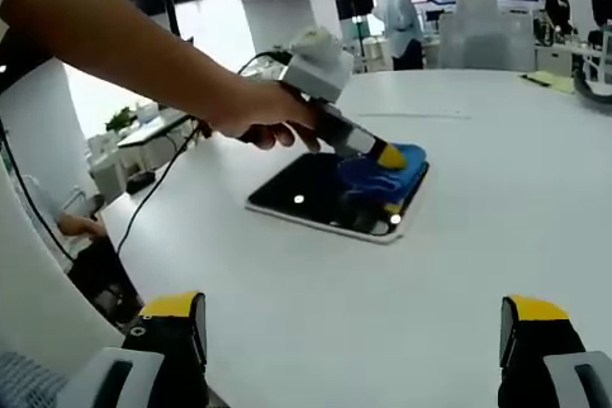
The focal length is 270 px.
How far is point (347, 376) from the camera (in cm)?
14.4
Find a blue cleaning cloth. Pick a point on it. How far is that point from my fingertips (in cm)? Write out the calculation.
Where the fingertips would meet: pixel (364, 288), depth ≈ 12.8 cm
Blue cleaning cloth: pixel (360, 172), depth ≈ 33.0 cm
Ahead = object depth - fingertip depth = 33.0 - 12.8 = 20.2 cm
Right of the fingertips ≈ 1.2 cm
Down from the fingertips ≈ -6.4 cm
Straight-line distance = sqrt(ahead^2 + right^2 + down^2) = sqrt(20.2^2 + 1.2^2 + (-6.4)^2) = 21.2 cm
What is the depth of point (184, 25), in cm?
367.5
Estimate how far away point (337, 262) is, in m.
0.243
